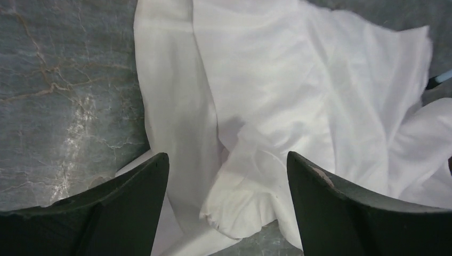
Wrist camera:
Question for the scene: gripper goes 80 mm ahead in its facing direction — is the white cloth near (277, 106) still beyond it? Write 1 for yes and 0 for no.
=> 1
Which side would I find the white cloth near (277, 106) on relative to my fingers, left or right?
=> right
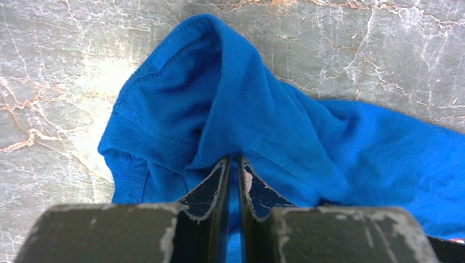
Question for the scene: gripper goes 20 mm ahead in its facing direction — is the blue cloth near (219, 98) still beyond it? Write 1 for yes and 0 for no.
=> 0
